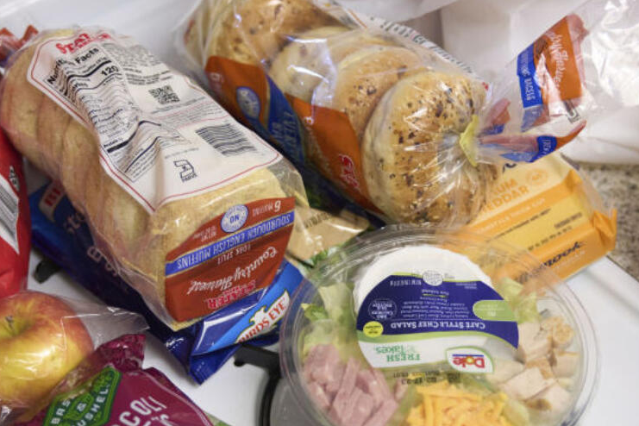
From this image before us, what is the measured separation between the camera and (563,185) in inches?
34.8

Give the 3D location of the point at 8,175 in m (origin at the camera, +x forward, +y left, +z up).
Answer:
(0.82, 0.29, 0.03)

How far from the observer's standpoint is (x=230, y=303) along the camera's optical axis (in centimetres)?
77

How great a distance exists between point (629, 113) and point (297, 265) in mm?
414

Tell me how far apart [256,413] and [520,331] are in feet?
0.80

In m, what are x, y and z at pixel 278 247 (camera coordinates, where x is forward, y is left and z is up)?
(0.76, 0.04, -0.03)

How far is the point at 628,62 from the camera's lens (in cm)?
89

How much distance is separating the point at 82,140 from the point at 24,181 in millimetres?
136

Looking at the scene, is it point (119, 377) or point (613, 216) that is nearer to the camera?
point (119, 377)

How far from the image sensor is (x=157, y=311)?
74 centimetres

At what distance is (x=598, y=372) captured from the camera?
707mm

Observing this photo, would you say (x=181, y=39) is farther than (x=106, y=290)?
Yes

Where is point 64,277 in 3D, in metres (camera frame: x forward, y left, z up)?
(0.87, 0.26, -0.07)

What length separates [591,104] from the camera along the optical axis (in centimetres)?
84

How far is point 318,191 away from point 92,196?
250 mm

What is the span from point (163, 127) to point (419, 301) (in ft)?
0.86

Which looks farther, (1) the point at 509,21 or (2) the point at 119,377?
(1) the point at 509,21

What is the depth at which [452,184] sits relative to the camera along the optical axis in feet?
2.69

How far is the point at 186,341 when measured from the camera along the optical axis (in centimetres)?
76

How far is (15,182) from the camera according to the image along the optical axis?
0.83 meters

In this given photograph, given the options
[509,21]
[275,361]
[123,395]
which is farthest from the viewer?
[509,21]

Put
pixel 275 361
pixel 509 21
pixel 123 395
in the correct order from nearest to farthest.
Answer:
1. pixel 123 395
2. pixel 275 361
3. pixel 509 21

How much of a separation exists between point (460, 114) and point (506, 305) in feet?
0.64
